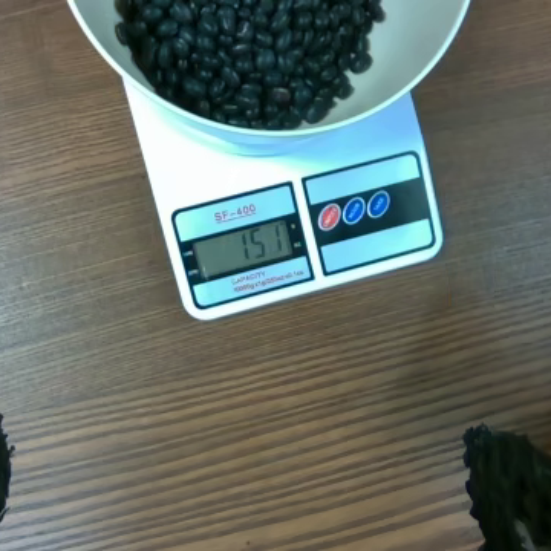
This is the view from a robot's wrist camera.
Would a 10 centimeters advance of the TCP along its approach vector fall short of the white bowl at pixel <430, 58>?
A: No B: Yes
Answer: B
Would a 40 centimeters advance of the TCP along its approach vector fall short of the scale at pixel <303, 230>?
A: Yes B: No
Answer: B
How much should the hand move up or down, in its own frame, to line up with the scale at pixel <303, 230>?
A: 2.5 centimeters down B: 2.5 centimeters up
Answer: A
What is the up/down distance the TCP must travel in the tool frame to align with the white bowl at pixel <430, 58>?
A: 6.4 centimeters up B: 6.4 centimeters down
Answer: A
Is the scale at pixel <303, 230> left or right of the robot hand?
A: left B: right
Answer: B
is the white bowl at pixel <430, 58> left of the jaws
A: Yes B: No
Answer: B
